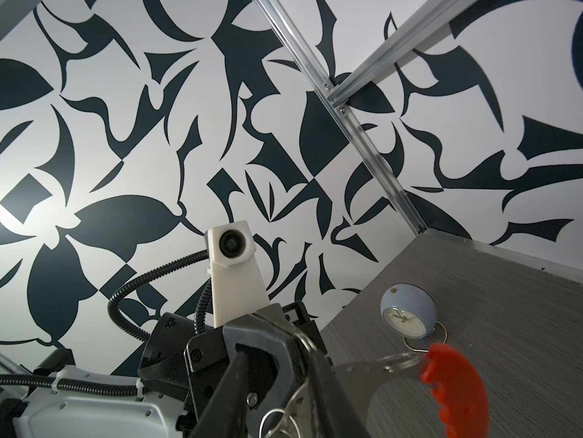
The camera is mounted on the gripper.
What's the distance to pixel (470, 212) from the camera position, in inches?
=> It's roughly 20.4 in from the lens.
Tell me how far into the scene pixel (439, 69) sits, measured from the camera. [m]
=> Maybe 0.365 m.
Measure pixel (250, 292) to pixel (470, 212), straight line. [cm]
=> I'd say 51.5 cm.
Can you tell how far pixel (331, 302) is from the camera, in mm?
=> I'd estimate 732 mm.
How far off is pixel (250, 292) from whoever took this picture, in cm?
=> Looks like 20.1 cm.
